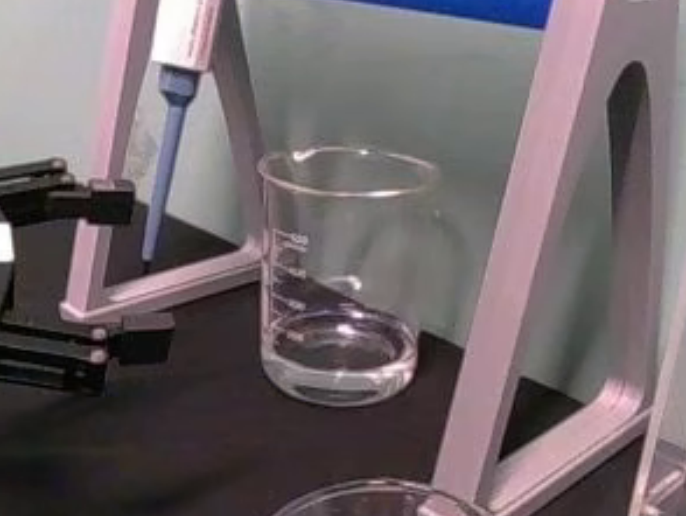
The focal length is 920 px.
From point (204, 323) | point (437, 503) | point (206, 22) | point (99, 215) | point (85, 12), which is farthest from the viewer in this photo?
point (85, 12)

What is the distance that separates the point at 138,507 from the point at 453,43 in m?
0.30

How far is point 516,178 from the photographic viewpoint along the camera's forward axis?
34.8 centimetres

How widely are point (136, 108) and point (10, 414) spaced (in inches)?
7.19

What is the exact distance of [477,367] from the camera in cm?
35.9

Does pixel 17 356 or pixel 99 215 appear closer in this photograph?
pixel 17 356

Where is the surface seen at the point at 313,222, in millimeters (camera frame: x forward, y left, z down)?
(445, 14, -16)

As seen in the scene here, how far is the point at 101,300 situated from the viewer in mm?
555

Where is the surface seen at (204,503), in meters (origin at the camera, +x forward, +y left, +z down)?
(0.396, 0.061, 0.107)

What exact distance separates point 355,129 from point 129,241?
0.602 ft

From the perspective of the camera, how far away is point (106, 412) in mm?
462

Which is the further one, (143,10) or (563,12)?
(143,10)

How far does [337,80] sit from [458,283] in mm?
151

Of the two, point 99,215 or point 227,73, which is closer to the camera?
point 99,215

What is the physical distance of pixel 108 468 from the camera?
1.365 feet

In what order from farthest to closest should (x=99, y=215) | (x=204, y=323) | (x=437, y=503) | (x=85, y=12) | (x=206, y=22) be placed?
(x=85, y=12) → (x=204, y=323) → (x=206, y=22) → (x=99, y=215) → (x=437, y=503)

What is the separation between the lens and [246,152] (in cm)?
61.5

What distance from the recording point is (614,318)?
449mm

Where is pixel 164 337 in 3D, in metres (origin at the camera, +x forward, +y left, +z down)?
(0.316, 0.062, 0.028)

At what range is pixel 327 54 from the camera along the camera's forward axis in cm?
59.2

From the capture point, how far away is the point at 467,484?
36.3cm

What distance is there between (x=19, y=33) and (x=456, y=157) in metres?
0.53

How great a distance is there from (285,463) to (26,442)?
12.4 centimetres
